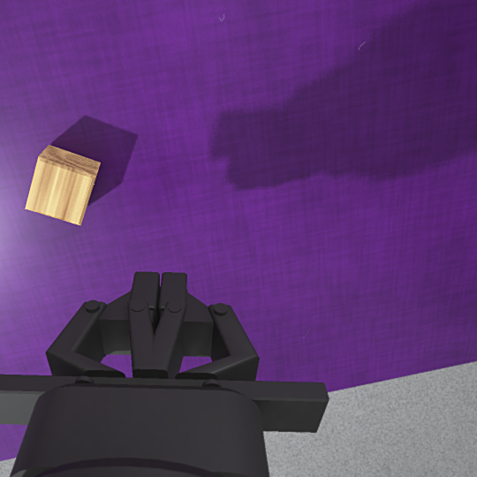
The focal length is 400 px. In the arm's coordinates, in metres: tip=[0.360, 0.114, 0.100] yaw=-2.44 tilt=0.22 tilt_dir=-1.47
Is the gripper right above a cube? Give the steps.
Cube: at (62, 185)
Spot straight below the gripper: (154, 227)
Gap right in the picture ≈ -0.039 m
Gap up in the picture ≈ 0.031 m
Picture right, in the arm's axes = (cos(yaw), sin(yaw)) = (cos(-2.44), sin(-2.44)) = (-0.764, -0.645)
Picture up, in the arm's axes = (-sin(yaw), cos(yaw)) = (0.645, -0.764)
Move = gap right * picture right + gap up * picture up = -0.039 * (-0.764, -0.645) + 0.031 * (0.645, -0.764) = (0.050, 0.001) m
Target = tip + move = (0.360, 0.114) + (0.050, 0.001) = (0.410, 0.115) m
Length of the move = sqrt(0.050^2 + 0.001^2) = 0.050 m
Lined up (within 0.02 m)? 0.050 >= 0.02, so no
